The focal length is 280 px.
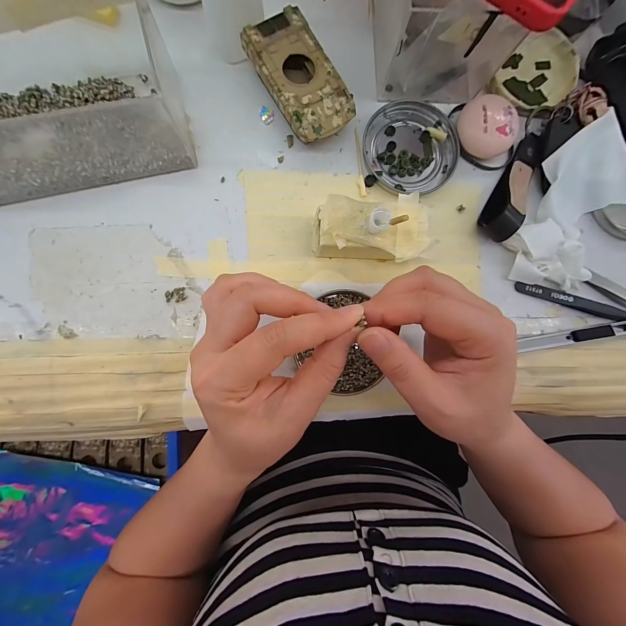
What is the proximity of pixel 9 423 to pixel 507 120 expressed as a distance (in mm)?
441

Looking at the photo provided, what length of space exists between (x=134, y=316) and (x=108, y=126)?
143mm

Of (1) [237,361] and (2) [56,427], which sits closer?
(1) [237,361]

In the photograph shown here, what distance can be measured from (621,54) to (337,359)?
0.368 meters

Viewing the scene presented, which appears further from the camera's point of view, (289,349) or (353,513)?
(353,513)

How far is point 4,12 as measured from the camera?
0.564 feet

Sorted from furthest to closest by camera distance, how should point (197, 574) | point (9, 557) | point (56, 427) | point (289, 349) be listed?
1. point (9, 557)
2. point (197, 574)
3. point (56, 427)
4. point (289, 349)

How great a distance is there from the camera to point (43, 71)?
0.209 metres

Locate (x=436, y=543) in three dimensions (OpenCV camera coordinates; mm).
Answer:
(84, 156, 191)

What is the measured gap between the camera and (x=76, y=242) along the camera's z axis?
0.218m

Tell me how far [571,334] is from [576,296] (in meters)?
0.032

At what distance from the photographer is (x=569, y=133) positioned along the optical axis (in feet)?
0.763

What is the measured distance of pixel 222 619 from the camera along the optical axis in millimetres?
159

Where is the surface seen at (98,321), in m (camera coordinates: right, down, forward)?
(-0.164, 0.007, 0.217)

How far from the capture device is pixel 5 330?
0.211m

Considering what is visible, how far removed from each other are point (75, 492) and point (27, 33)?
1.903 ft

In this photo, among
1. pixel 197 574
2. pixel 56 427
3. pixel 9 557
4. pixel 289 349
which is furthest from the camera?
pixel 9 557

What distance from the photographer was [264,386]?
150 mm

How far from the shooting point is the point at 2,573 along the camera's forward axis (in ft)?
1.460

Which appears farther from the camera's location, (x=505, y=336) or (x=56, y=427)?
(x=56, y=427)

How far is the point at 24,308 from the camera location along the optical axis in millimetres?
214

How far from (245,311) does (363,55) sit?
26.2 centimetres

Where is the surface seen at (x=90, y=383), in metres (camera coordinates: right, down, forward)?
(-0.162, 0.051, 0.206)
